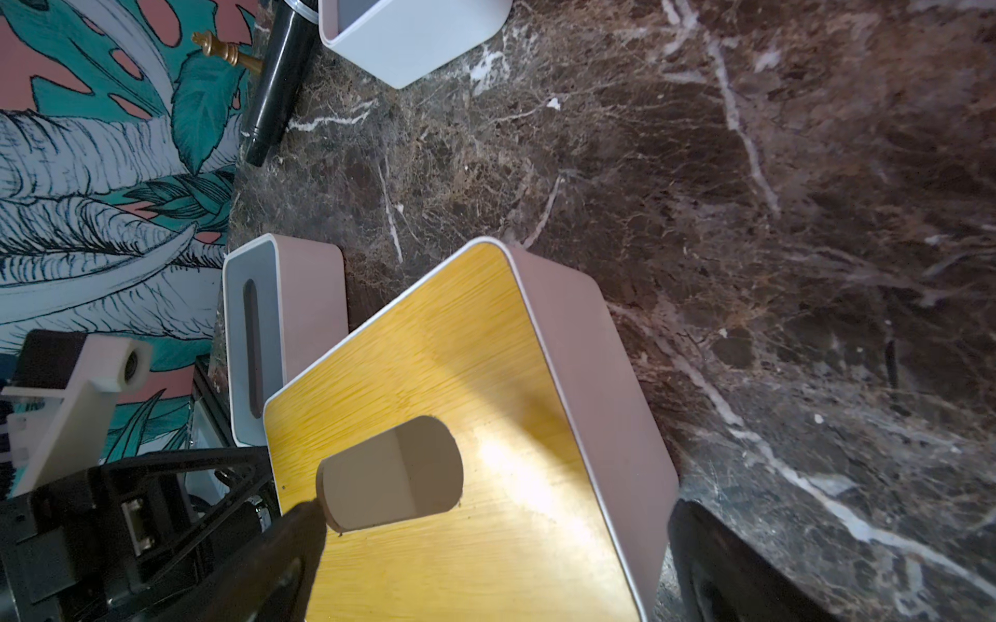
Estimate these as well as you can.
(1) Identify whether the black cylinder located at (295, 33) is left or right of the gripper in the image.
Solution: The answer is left.
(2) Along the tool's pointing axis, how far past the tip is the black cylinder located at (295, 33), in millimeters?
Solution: Still 337mm.
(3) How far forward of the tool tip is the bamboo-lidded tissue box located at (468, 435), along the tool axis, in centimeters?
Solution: 3.4cm more.
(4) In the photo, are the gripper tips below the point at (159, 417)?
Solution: Yes.
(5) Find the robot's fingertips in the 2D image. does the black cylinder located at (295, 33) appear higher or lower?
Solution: The black cylinder located at (295, 33) is higher in the 2D image.
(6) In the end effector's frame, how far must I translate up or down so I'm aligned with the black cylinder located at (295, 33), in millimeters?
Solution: You'd move 166mm up.
